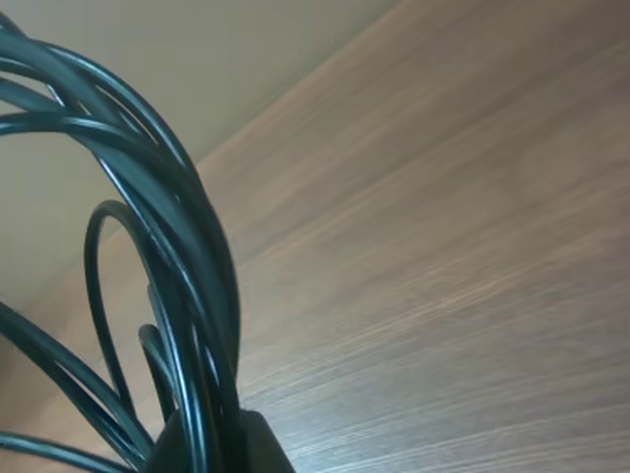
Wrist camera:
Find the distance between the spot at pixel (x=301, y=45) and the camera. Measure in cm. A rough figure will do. Approximately 66 centimetres.
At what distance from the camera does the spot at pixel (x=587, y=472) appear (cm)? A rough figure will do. Approximately 30 centimetres.
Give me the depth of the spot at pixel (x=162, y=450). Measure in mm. Approximately 72 millimetres.
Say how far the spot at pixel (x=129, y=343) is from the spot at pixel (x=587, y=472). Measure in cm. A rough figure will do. Approximately 51 centimetres.
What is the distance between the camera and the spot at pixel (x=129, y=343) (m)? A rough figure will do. Approximately 0.65 metres.
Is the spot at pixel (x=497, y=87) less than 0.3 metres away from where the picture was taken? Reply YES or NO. NO.
